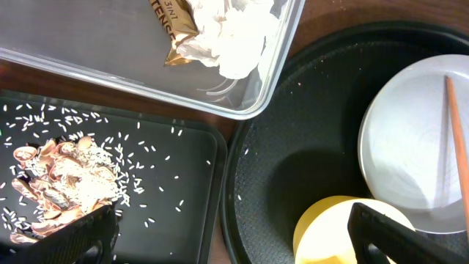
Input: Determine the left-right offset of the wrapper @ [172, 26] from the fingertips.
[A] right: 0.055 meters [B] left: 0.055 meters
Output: [B] left: 0.055 meters
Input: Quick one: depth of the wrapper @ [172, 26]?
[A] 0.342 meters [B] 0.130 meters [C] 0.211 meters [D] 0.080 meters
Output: [C] 0.211 meters
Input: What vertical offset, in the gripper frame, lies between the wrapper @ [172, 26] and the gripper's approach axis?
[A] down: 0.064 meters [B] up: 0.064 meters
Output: [B] up: 0.064 meters
